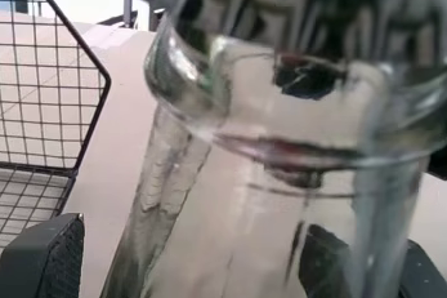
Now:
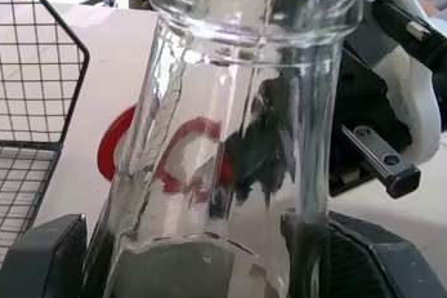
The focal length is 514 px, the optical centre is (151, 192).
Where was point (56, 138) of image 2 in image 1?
[71, 164]
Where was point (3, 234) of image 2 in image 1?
hidden
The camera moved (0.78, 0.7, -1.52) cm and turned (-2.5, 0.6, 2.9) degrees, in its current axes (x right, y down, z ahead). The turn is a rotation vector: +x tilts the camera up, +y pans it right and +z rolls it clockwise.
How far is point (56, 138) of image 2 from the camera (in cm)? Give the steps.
Same point in image 1: (71, 164)
Lens distortion: small
Corrected for the turn = (71, 164) rotated by (2.5, -0.6, -2.9) degrees = (63, 146)
Disparity in y = 146 - 138 = 8 px, too small to triangulate
Depth by eye ≈ 38.4 cm
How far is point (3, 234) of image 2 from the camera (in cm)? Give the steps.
Same point in image 1: hidden, so can't triangulate
Depth by eye ≈ 28.3 cm
